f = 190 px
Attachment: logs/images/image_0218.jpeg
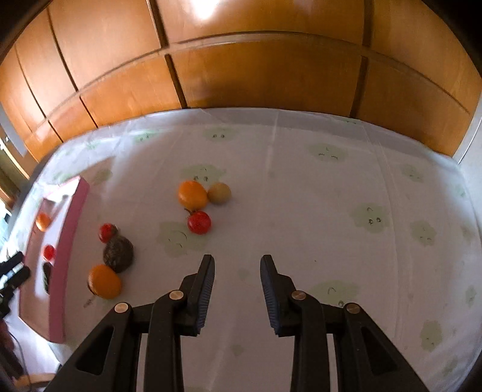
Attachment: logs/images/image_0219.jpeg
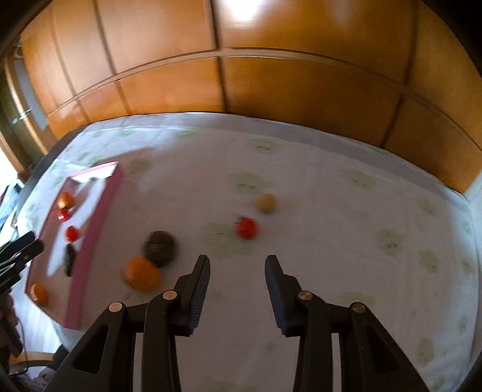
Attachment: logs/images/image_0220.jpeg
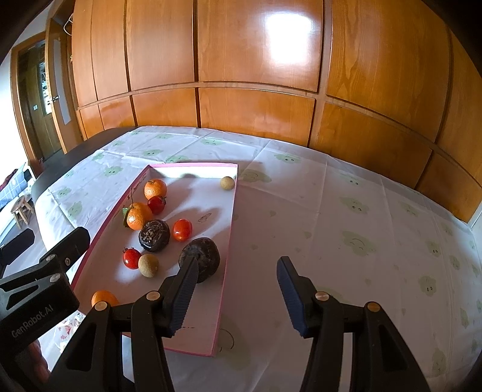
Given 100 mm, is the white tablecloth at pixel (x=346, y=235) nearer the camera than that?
No.

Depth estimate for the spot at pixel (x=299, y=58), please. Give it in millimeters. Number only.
326

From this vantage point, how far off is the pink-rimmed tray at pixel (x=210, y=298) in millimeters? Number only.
182

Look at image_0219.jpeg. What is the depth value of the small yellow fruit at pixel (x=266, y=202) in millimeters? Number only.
229

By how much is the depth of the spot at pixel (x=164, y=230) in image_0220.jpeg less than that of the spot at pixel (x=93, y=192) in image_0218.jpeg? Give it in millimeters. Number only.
43

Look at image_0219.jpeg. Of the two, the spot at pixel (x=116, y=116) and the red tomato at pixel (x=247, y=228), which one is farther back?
spot at pixel (x=116, y=116)

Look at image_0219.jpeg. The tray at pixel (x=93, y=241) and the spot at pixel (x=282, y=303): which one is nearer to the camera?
spot at pixel (x=282, y=303)

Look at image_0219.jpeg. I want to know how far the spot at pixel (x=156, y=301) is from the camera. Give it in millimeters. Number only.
70

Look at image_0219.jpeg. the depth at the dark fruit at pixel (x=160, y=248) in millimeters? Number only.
197

